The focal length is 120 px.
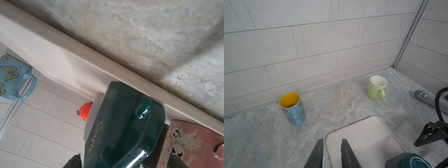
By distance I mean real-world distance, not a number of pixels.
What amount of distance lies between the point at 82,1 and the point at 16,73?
0.436 metres

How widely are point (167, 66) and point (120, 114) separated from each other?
6.8 centimetres

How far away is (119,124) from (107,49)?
7.0cm

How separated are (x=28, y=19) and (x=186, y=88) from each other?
132 mm

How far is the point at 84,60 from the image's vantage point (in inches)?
3.89

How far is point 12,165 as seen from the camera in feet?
2.348

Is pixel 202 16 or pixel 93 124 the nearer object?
pixel 202 16

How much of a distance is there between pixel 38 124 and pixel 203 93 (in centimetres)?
89.2

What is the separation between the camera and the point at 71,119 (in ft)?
2.630

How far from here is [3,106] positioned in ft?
2.311

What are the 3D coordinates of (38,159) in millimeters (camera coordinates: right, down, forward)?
(-436, 424, 737)

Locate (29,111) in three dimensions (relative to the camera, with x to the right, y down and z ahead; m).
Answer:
(-0.503, 0.162, 0.782)

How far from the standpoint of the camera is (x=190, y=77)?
0.263ft

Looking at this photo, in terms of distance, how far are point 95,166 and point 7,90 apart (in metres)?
0.407

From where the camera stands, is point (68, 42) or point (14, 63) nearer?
point (68, 42)

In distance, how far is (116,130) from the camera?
4.79 inches

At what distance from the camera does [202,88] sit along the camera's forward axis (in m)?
0.084

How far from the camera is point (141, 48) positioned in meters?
0.079

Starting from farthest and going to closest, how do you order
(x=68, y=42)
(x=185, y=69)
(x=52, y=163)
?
(x=52, y=163) > (x=68, y=42) > (x=185, y=69)

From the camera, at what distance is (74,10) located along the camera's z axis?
8.0 centimetres

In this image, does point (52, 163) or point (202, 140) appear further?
point (52, 163)

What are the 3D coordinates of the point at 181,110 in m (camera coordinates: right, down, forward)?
(0.064, 0.023, 0.101)

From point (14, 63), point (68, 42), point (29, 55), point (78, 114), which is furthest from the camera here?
point (78, 114)
